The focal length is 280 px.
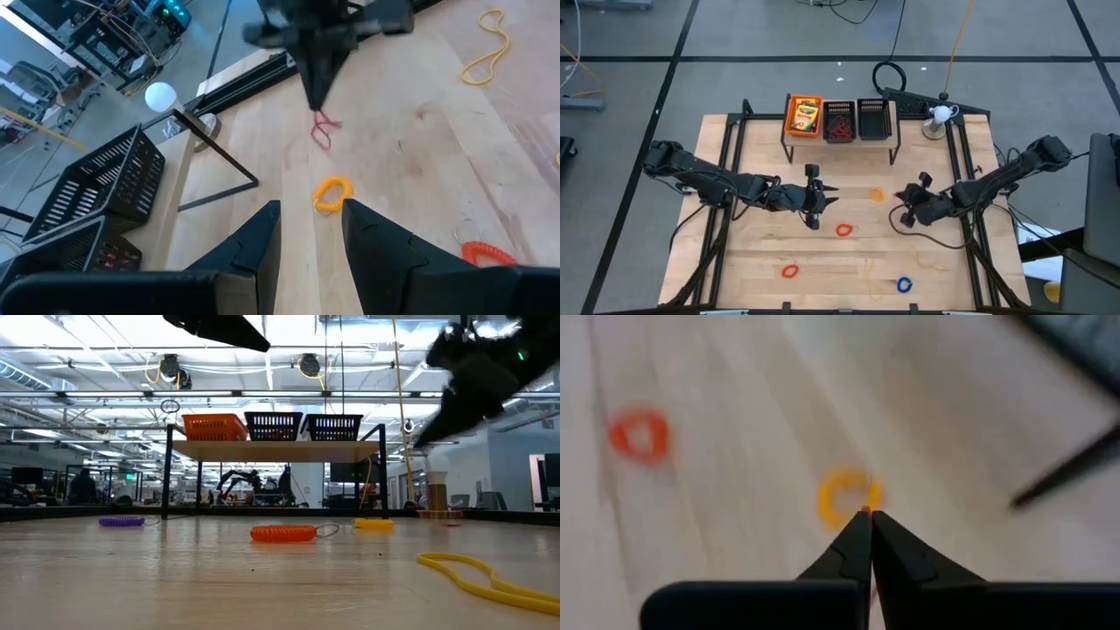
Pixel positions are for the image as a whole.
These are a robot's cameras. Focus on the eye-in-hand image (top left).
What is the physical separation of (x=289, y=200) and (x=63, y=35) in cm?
489.4

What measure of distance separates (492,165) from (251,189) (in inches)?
12.64

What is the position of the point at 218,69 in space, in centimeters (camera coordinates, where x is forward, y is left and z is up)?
(299.9, 67.8, 96.5)

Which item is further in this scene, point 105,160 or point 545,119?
point 105,160

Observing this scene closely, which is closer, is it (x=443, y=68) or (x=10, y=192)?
(x=443, y=68)

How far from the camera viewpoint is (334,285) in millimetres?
308

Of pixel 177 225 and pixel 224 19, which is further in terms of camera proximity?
pixel 224 19

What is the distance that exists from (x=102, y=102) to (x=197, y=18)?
2.17 meters

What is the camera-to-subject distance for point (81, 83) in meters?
5.11

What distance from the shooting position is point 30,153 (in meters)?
5.17

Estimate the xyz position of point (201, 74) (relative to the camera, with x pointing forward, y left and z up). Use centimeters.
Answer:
(318.2, 91.7, 97.5)

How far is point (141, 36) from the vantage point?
422.9cm

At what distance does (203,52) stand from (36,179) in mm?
3297

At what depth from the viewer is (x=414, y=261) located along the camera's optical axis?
61mm

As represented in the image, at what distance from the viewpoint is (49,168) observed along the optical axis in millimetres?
4271

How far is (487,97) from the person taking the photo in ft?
1.09

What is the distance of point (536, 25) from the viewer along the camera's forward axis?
350mm

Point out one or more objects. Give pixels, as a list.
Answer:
- thin red band (322,133)
